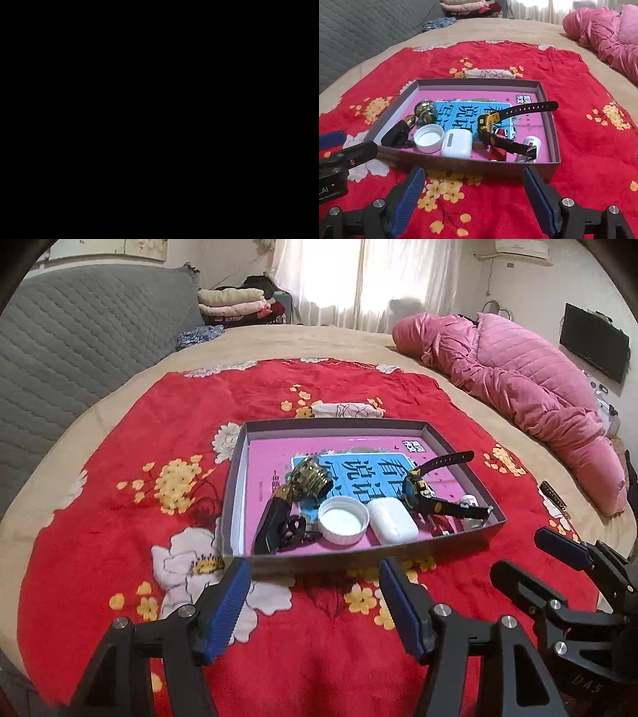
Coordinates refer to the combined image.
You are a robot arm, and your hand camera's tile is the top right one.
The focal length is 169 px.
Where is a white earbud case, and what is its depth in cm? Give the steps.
Pixel: (456, 146)
Edges: (443, 141), (472, 145)
Span in pixels = √((472 − 443)² + (145 − 141)²) = 29 px
Real span ≈ 4.2 cm
Distance from the camera = focal length × real span ÷ span in pixels = 169 × 4.2 ÷ 29 = 24.5 cm
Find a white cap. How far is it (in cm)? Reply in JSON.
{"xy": [428, 137], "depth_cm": 27.1}
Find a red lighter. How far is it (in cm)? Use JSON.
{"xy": [497, 155], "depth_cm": 22.8}
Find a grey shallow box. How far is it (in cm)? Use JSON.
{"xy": [555, 138], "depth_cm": 21.7}
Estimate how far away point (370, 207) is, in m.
0.07
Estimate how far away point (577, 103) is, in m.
0.33
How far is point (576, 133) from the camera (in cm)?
26.4
